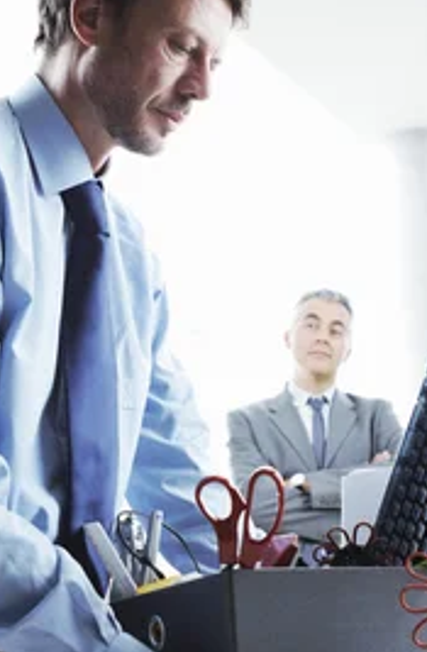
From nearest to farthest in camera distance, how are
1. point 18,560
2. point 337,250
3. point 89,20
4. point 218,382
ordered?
1. point 18,560
2. point 89,20
3. point 337,250
4. point 218,382

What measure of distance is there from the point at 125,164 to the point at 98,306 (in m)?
4.20

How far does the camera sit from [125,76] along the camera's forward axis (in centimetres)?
130

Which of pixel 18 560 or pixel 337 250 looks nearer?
pixel 18 560

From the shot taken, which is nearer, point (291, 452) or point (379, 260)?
point (291, 452)

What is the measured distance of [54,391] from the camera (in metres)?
1.15

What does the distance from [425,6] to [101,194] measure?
2.88 metres

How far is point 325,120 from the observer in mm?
4975

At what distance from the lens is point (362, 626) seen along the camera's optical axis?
827 millimetres

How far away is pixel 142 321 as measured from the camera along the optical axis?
140 centimetres

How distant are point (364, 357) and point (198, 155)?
238 centimetres

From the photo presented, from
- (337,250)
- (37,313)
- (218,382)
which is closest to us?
(37,313)

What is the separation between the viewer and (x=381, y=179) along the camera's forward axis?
5051mm

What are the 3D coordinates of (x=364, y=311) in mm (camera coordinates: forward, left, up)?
(7032, -1009, 96)

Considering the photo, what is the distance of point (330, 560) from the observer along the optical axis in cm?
96

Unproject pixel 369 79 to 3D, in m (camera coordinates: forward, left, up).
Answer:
(4.36, -0.64, 1.01)

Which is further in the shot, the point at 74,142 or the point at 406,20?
the point at 406,20

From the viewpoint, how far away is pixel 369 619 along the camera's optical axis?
830mm

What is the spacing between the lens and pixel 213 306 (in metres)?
7.62

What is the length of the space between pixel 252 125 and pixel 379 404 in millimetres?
1883

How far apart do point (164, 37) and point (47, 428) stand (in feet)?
1.65

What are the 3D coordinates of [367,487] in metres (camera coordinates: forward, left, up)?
(1.14, -0.17, -0.17)

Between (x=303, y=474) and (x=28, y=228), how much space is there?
2.36m
